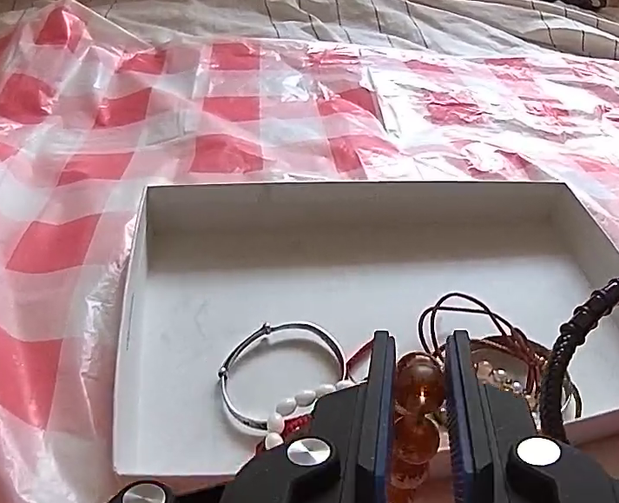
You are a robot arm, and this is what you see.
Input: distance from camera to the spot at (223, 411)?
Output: around 9.7 inches
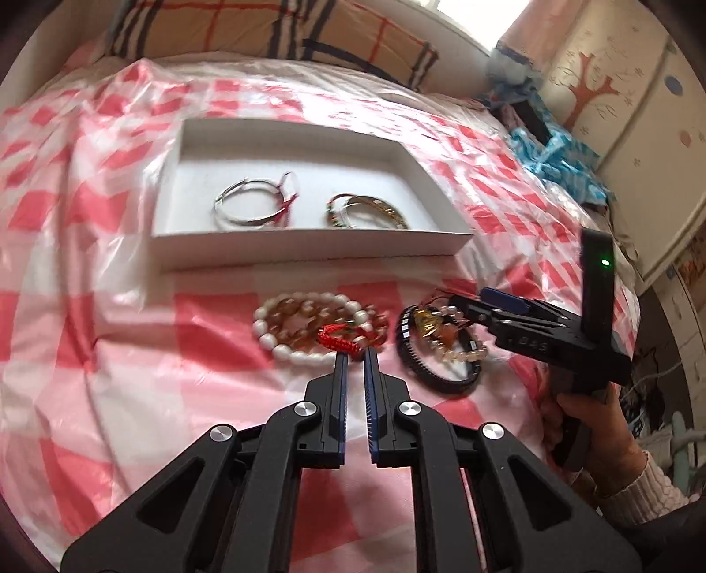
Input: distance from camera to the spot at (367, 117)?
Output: around 19.3 inches
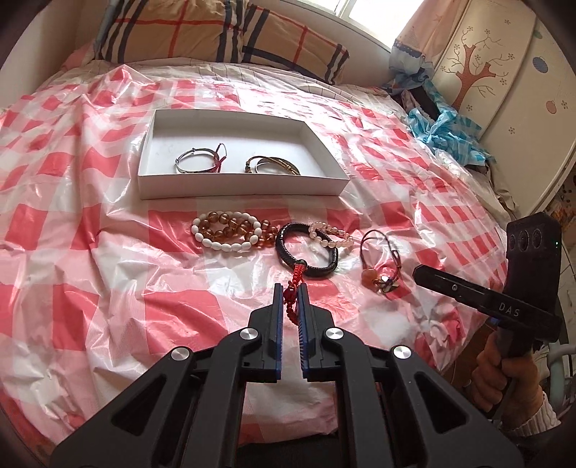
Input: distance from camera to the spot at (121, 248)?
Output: around 6.2 inches
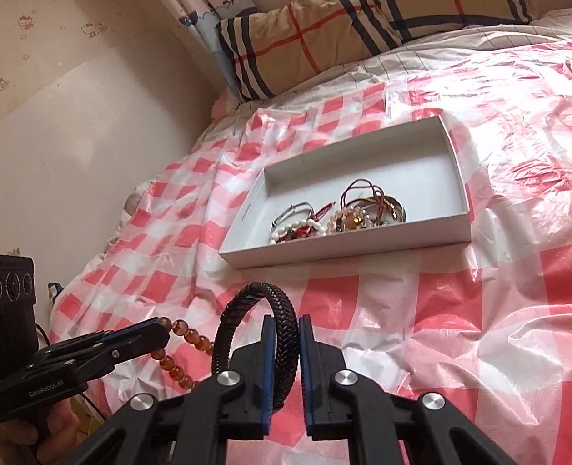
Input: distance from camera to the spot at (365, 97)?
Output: around 22.6 inches
